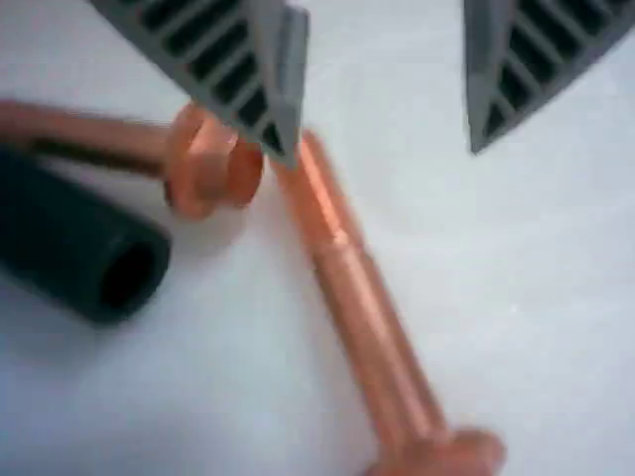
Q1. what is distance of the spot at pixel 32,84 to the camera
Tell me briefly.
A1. About 0.176 metres.

